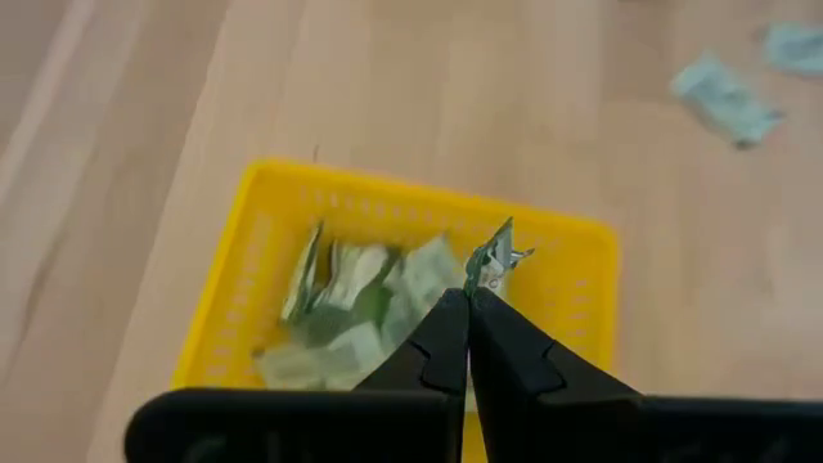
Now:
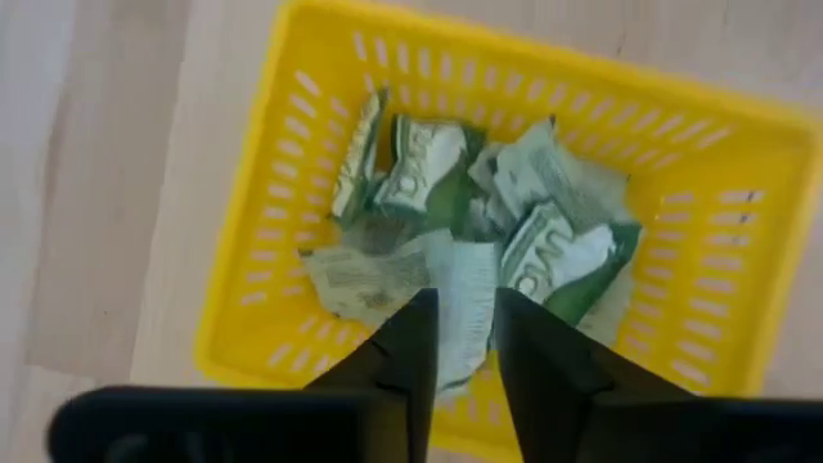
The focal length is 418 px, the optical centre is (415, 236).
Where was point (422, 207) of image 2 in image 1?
[351, 305]
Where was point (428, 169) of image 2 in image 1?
[357, 277]
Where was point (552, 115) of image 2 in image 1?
[444, 229]
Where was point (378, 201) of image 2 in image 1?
[316, 305]
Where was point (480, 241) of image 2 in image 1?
[397, 328]
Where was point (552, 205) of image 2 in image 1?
hidden
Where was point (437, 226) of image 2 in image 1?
[364, 320]
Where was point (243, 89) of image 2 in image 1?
[211, 227]
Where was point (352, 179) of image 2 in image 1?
[298, 288]
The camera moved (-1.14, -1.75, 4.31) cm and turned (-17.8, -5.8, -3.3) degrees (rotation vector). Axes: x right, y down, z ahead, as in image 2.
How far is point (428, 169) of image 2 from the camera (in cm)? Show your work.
Match in image 1: (357, 277)
Lens distortion: small
With the camera's turn undone = (357, 277) rotated by (17.8, 5.8, 3.3) degrees = (401, 144)
Shift in x = 401 - 428 = -27 px
Pixels from centre = 401 - 415 = -14 px
Depth = (focal length * move right - pixels from centre * move ahead) / shift = (418 * (-1.14) - (-14) * 4.31) / (-27) = (-476.52 - (-60.34)) / (-27) = -416.18 / (-27) = 15.4 cm
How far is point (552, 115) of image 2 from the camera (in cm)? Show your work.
Match in image 1: (444, 229)
Lens distortion: small
With the camera's turn undone = (444, 229) rotated by (17.8, 5.8, 3.3) degrees = (494, 96)
Shift in x = 494 - 552 = -58 px
Pixels from centre = 494 - 415 = 79 px
Depth = (focal length * move right - pixels from centre * move ahead) / shift = (418 * (-1.14) - 79 * 4.31) / (-58) = (-476.52 - 340.49) / (-58) = -817.01 / (-58) = 14.1 cm
